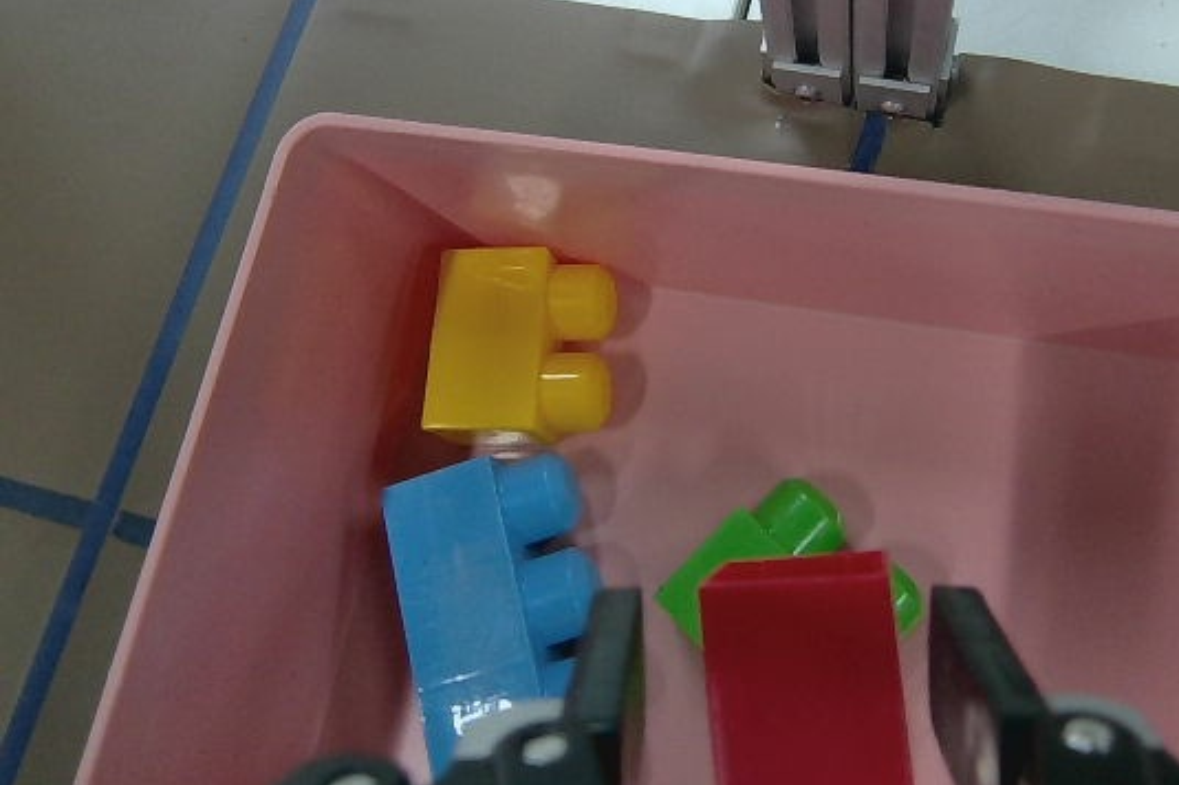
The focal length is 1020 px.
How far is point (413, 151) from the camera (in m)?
0.302
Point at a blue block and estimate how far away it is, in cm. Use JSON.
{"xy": [492, 603], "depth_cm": 31.8}
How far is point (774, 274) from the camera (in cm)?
33.9
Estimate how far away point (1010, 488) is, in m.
0.339
